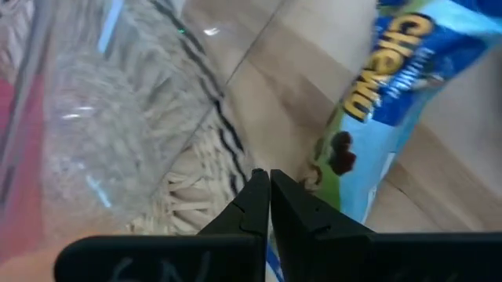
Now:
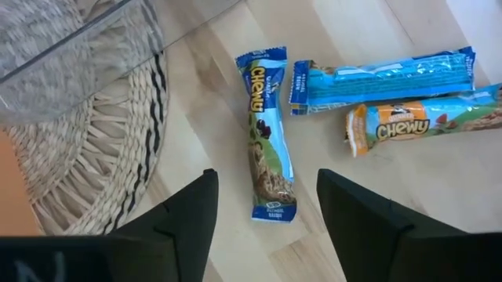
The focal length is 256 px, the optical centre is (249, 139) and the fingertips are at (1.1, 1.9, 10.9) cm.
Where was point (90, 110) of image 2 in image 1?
[168, 197]
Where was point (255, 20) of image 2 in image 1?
out of view
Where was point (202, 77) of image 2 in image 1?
[294, 112]
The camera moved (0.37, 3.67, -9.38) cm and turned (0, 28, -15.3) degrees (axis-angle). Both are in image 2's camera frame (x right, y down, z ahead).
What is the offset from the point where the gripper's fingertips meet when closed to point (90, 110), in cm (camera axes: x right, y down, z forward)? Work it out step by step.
Same point in image 1: (168, 197)
Lens distortion: small
Without the rotation = (168, 197) rotated by (0, -28, 15.3) degrees = (-31, 166)
Shift in x = -31 - 90 = -121 px
Pixels from centre = -31 - 249 = -280 px
Depth = (focal length · move right - pixels from centre · move ahead) / shift = (256 · 0.37 - (-280) · (-9.38)) / (-121) = (94.72 - 2626.4) / (-121) = -2531.68 / (-121) = 20.9 cm
Right of the camera ≈ -13.1 cm
Down from the camera ≈ -2.4 cm
From the fingertips = (right, down, depth) - fingertips = (-13.1, -2.4, 20.9) - (1.1, 1.9, 10.9) = (-14.2, -4.3, 10.0) cm
Would the fingertips close on that exact spot? no
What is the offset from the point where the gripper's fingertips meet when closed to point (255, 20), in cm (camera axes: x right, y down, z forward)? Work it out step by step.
Same point in image 1: out of view, so can't triangulate
Estimated depth ≈ 20.1 cm
Right of the camera = (x - centre x) · depth / focal length = (255 - 249) · 20.1 / 256 = 0.5 cm
Down from the camera = (y - centre y) · depth / focal length = (20 - 139) · 20.1 / 256 = -9.3 cm
From the fingertips = (right, down, depth) - fingertips = (0.5, -9.3, 20.1) - (1.1, 1.9, 10.9) = (-0.6, -11.2, 9.2) cm
Would the fingertips close on that exact spot? no
